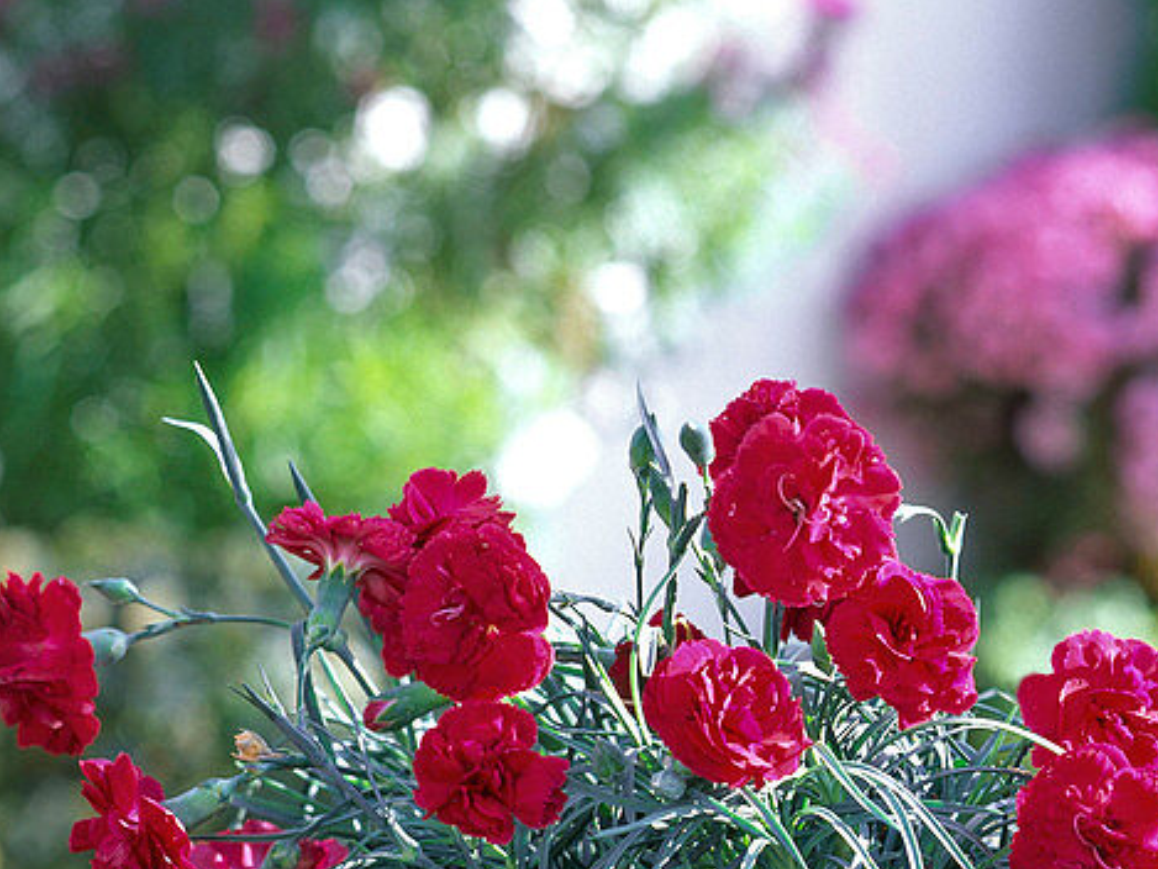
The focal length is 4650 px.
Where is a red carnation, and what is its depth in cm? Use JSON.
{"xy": [798, 494], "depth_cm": 111.8}
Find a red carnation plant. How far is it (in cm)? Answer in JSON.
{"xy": [660, 848], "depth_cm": 117.3}
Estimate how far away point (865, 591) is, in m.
1.113
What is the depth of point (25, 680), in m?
1.167
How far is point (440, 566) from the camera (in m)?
1.102
